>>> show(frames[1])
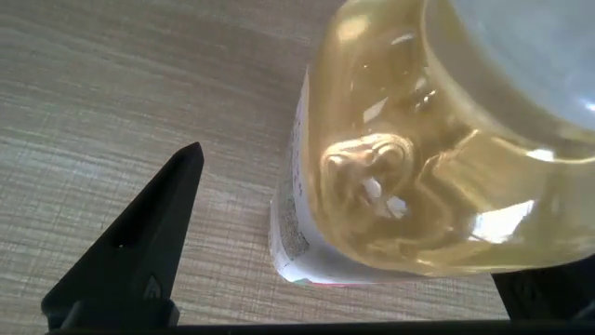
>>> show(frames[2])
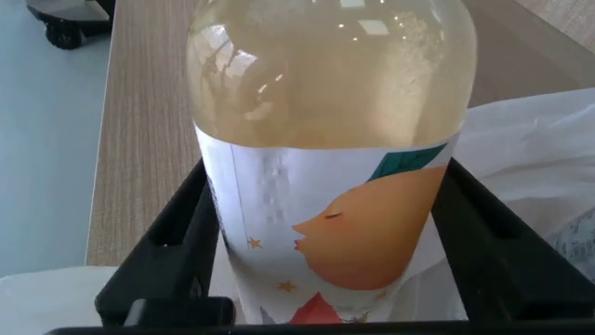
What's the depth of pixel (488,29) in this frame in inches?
The distance from the camera to pixel (488,29) is 10.6 in.
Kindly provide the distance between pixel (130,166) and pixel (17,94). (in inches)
The segment joining pixel (130,166) and pixel (17,94) has a length of 50.2 in.
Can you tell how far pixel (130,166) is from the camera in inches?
The scene depth at pixel (130,166) is 9.2 in.
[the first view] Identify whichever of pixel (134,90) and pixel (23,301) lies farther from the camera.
Looking at pixel (134,90) and pixel (23,301), the one further back is pixel (134,90).
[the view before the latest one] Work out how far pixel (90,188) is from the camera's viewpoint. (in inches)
The estimated depth of pixel (90,188) from the camera is 7.1 in.
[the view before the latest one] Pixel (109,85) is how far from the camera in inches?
The distance from the camera to pixel (109,85) comes out to 8.0 in.
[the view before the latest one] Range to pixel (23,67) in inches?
The depth of pixel (23,67) is 7.6 in.
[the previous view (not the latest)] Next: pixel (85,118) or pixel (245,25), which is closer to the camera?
Of pixel (245,25) and pixel (85,118), the one nearer the lens is pixel (85,118).
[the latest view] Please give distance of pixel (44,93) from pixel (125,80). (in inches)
The distance from pixel (44,93) to pixel (125,80) is 44.5 in.
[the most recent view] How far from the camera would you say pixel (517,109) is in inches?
From the lens, pixel (517,109) is about 8.1 in away.
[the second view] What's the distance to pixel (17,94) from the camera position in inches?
The camera sees pixel (17,94) at a depth of 43.4 in.
